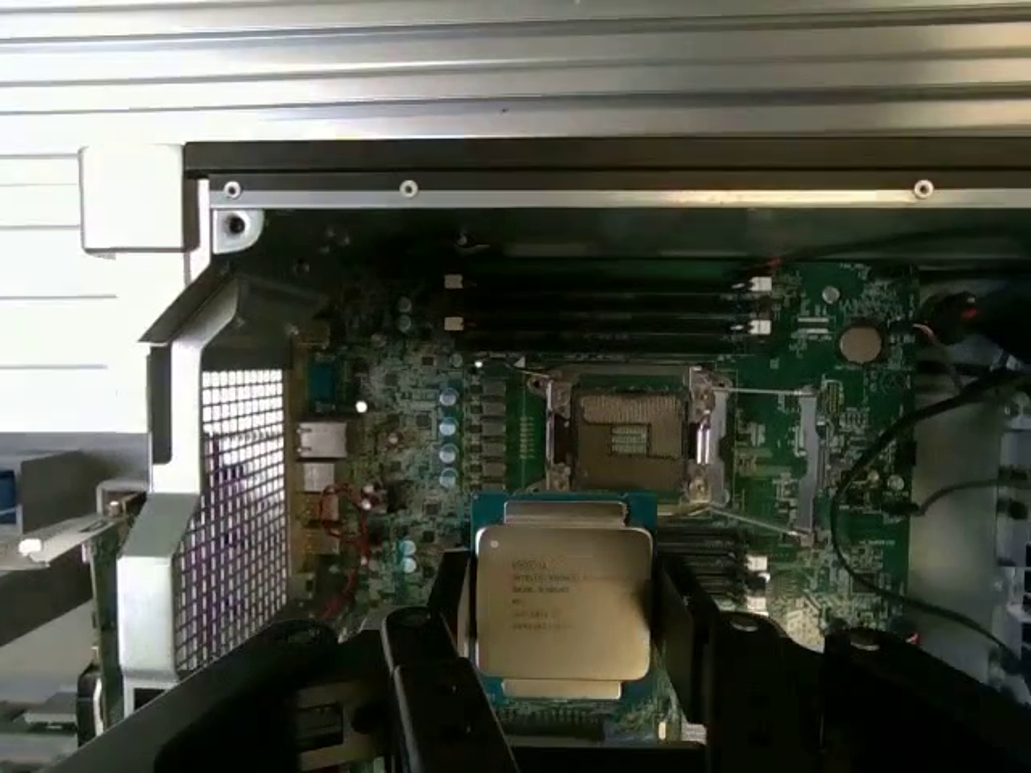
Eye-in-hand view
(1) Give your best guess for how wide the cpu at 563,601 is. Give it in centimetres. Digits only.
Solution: 3.9
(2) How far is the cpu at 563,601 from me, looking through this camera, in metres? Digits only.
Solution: 0.140
